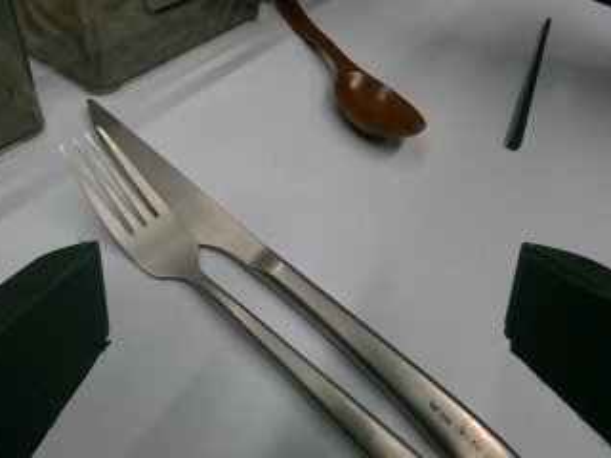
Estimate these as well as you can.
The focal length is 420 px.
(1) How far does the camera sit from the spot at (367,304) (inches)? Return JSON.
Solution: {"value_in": 6.4}
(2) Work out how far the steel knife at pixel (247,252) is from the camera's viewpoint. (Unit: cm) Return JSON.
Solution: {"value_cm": 16.1}
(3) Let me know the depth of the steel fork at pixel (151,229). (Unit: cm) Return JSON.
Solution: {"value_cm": 15.7}
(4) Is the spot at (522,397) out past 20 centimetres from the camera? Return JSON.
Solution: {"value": false}
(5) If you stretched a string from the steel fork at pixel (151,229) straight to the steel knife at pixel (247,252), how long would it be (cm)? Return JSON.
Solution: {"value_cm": 3.8}
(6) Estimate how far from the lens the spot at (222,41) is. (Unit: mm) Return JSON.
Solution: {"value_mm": 264}
